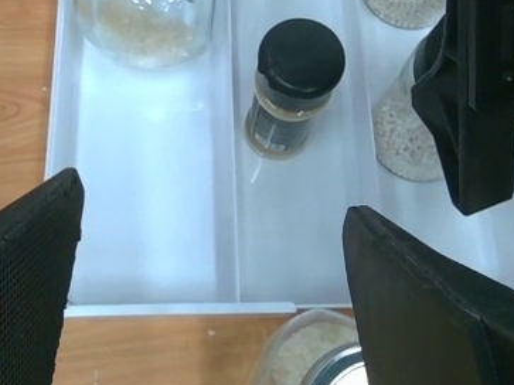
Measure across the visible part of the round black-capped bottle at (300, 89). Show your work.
True size ≈ 3.6 cm
Edges: (255, 81), (330, 95)
Size in pixels = √((330 - 255)² + (95 - 81)²) = 76 px
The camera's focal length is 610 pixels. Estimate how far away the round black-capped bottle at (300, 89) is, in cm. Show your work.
Depth = focal length · true size / size in pixels = 610 · 3.6 / 76 = 28.9 cm
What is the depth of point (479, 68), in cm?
19.2
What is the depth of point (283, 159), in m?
0.377
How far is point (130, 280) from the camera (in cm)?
35.1
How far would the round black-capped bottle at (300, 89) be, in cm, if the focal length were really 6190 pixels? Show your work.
Depth = focal length · true size / size in pixels = 6190 · 3.6 / 76 = 293.2 cm
